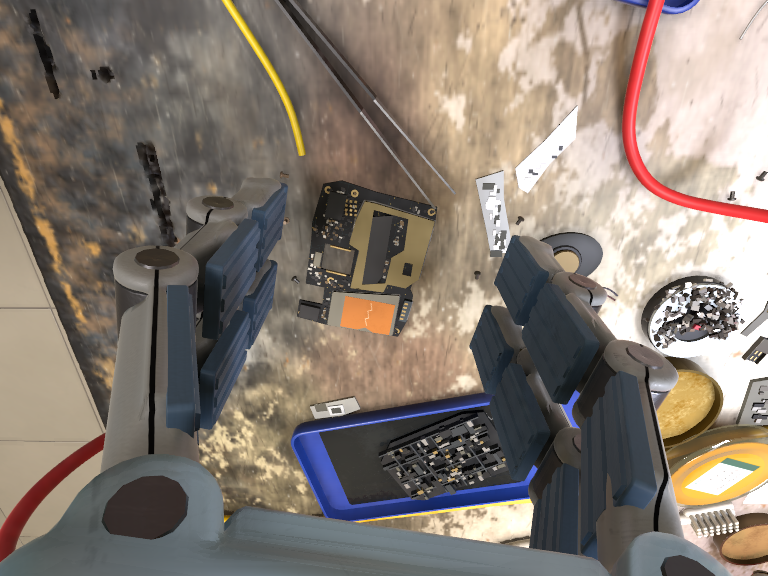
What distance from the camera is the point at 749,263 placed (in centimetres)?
19.4

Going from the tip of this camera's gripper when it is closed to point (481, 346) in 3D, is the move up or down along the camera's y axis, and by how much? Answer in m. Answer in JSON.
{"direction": "down", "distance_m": 0.018}

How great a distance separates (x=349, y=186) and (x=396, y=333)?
0.072 m

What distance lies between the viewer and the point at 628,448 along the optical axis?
0.245ft

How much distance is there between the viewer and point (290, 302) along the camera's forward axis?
21.1cm

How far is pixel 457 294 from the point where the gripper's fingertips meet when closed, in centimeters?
6.5

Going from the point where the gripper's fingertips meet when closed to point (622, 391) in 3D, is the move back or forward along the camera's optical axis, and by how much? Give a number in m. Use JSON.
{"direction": "back", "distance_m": 0.060}

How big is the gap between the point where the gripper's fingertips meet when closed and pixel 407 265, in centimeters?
5.2

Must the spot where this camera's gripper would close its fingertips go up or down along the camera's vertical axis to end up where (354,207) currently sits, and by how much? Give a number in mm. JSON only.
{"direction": "up", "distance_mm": 35}

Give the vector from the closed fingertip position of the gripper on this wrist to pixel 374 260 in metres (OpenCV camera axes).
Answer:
(-0.005, -0.014, 0.048)

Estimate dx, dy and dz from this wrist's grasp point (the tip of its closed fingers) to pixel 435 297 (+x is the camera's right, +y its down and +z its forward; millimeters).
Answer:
(22, 2, 58)

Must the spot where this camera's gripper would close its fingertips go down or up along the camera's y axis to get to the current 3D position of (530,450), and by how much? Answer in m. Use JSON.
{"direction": "down", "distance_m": 0.039}

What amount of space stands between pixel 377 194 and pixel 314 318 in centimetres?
6.4

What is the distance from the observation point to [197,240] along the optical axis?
0.103 m

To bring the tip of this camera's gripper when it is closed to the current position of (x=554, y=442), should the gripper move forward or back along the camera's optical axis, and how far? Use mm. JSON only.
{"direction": "back", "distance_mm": 34}

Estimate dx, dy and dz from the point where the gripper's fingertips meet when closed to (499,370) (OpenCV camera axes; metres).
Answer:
(0.036, 0.024, 0.000)

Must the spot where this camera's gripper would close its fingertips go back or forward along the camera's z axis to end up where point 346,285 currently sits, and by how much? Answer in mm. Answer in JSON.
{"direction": "forward", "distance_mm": 56}

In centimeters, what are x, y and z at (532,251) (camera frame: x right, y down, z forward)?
(4.6, -1.1, 14.4)

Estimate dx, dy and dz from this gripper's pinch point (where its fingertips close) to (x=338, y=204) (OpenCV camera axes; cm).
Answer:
(-1.9, -3.6, 3.7)

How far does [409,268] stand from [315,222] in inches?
1.74
